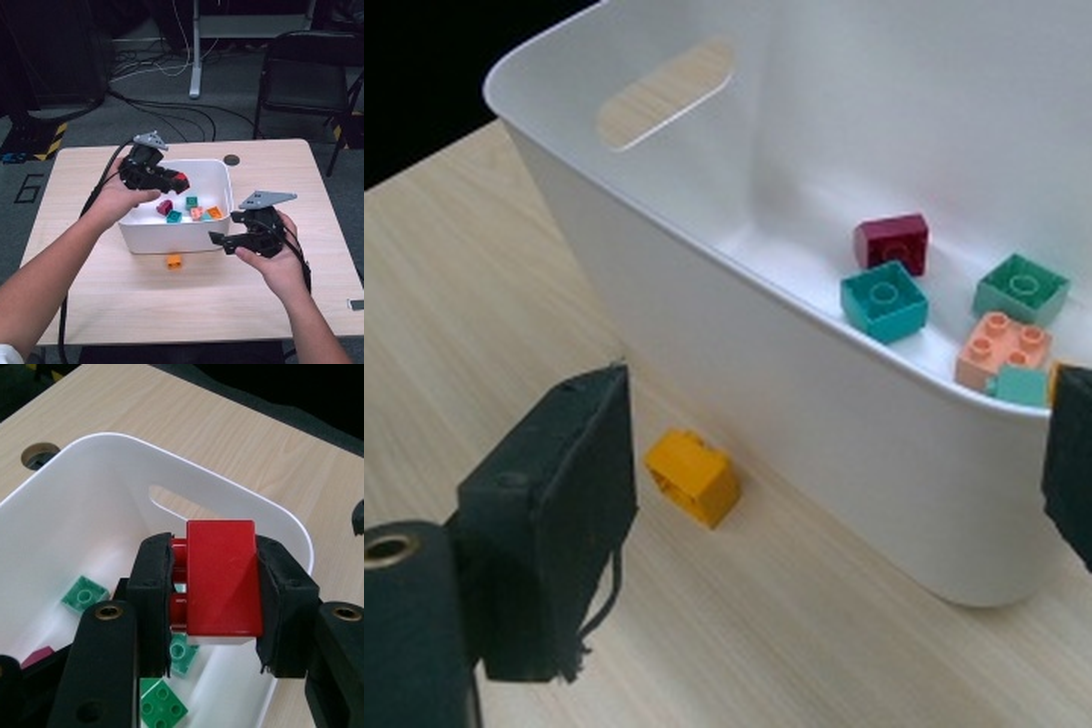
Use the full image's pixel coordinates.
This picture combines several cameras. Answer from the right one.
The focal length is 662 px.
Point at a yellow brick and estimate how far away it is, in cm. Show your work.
Pixel: (689, 474)
Edge pixels: (656, 444), (732, 505)
Size in pixels = sqrt((732 - 656)**2 + (505 - 444)**2) = 97 px
Physical size ~ 4.1 cm
Distance from the camera = focal length * physical size / size in pixels = 662 * 4.1 / 97 = 28.0 cm
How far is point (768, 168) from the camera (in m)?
0.382
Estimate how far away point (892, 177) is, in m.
0.362
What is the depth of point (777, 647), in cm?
24.9
